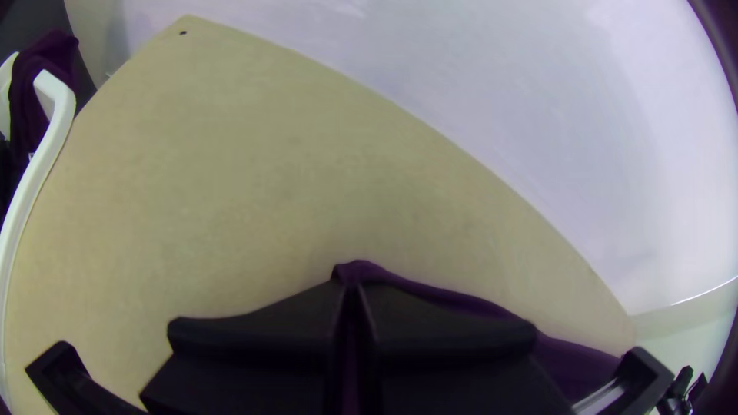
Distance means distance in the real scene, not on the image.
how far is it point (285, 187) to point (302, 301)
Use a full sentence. In the real scene, point (285, 187) and point (302, 301) are separated by 0.091 m, point to point.
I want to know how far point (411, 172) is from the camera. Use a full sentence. Point (411, 172) appears at a camera distance of 0.181 m.
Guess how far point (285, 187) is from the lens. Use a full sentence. In this image, the depth of point (285, 187) is roughly 0.147 m.
